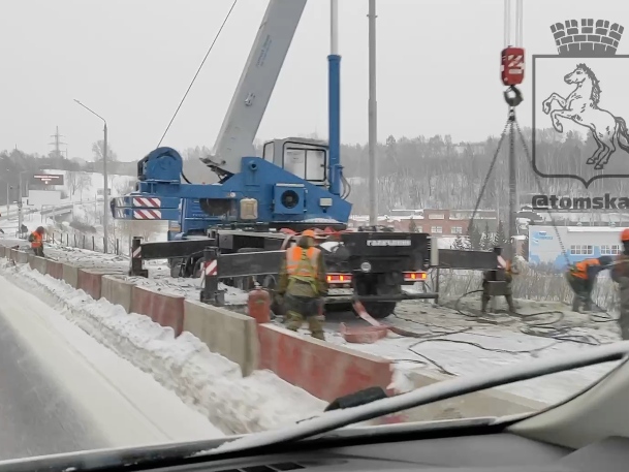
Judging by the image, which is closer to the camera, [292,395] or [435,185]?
[292,395]

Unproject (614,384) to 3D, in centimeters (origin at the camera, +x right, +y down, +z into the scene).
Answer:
(108, 54, 250)

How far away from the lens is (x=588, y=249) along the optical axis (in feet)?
31.9

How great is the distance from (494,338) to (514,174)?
251 cm

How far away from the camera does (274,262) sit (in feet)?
38.4

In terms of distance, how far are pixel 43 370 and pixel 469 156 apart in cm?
741

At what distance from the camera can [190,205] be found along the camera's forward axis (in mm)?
16894

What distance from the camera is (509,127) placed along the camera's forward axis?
9667 mm

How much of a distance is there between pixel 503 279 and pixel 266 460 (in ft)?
36.4

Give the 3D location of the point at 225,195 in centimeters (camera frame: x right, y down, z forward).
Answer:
(-195, -88, 1496)

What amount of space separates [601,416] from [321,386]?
3.10 meters

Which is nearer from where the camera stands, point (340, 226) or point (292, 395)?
point (292, 395)

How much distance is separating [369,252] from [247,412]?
621cm

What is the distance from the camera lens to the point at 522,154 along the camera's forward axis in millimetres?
10237

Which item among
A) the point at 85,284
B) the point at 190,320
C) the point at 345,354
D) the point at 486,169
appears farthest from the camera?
the point at 85,284

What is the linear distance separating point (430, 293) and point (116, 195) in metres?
8.02

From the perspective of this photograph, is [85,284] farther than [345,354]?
Yes

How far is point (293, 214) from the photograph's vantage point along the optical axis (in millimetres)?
15244

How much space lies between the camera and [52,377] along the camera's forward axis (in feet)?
24.7

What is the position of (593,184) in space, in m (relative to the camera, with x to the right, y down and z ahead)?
(3.86, -0.72, 9.57)

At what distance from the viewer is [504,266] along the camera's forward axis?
12.7m

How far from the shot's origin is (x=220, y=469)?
96.1 inches

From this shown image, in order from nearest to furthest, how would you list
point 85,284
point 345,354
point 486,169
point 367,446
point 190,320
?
point 367,446 → point 345,354 → point 190,320 → point 486,169 → point 85,284
